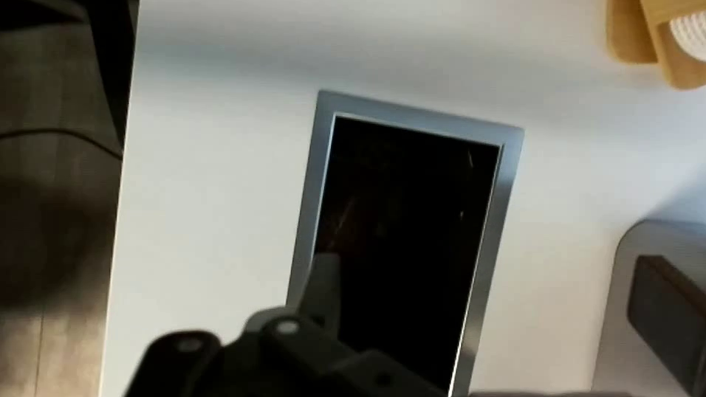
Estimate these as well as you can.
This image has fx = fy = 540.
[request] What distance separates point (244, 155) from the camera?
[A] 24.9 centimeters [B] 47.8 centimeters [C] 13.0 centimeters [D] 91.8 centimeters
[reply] [B]
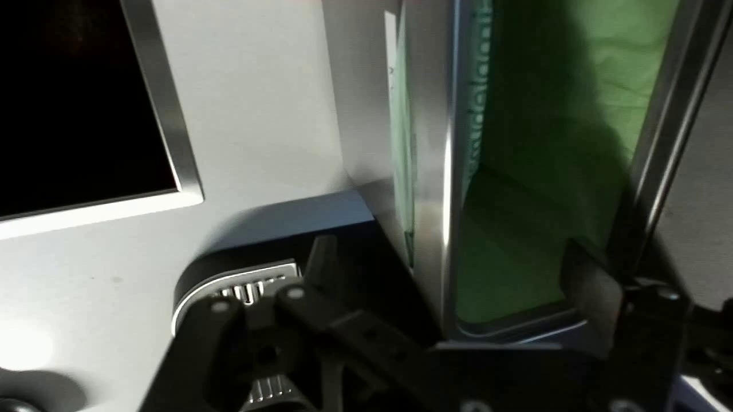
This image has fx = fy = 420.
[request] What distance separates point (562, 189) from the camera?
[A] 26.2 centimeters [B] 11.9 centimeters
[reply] [A]
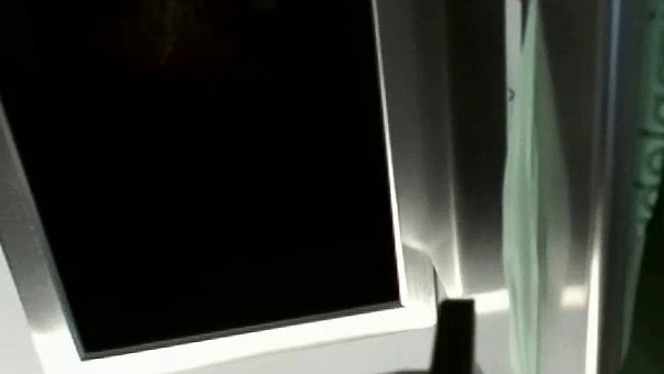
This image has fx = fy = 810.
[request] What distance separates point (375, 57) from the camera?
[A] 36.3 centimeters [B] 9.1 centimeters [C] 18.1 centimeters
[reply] [A]
